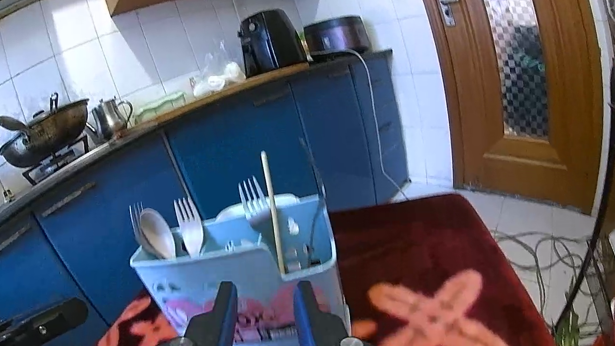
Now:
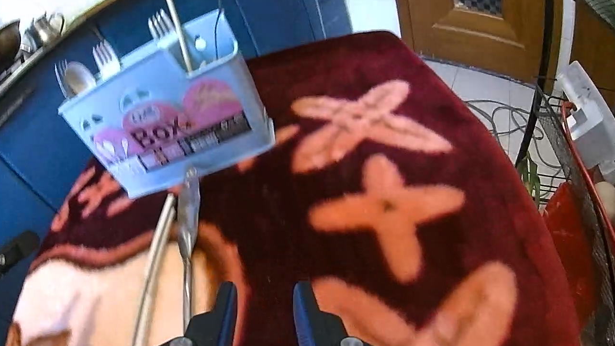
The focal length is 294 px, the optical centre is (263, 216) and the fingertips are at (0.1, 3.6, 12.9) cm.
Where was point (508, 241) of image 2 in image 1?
out of view
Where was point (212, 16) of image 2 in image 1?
[310, 203]
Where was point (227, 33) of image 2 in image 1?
[326, 232]
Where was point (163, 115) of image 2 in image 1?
[249, 307]
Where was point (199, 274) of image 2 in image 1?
out of view
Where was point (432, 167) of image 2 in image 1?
out of view
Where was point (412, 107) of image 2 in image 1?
[482, 308]
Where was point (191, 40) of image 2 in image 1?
[284, 222]
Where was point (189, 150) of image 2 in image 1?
[267, 336]
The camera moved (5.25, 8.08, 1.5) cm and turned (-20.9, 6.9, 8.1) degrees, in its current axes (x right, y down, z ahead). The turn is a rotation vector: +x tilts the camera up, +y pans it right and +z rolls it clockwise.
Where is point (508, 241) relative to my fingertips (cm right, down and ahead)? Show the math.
In image 1: out of view, so can't triangulate
Depth ~ 14.3 cm
Right of the camera ~ 16.1 cm
Down from the camera ~ 1.7 cm
Offset = (right, down, depth) - fingertips = (16.1, 1.7, 14.3) - (0.1, 3.6, 12.9) = (16.0, -1.9, 1.4) cm
Between the fingers? no
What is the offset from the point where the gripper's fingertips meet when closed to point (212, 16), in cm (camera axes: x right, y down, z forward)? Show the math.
In image 1: (310, 203)
Lens distortion: too large to triangulate
Depth ~ 23.0 cm
Right of the camera ~ -4.8 cm
Down from the camera ~ -19.0 cm
Offset = (right, down, depth) - fingertips = (-4.8, -19.0, 23.0) - (0.1, 3.6, 12.9) = (-4.9, -22.6, 10.1) cm
Between the fingers? no
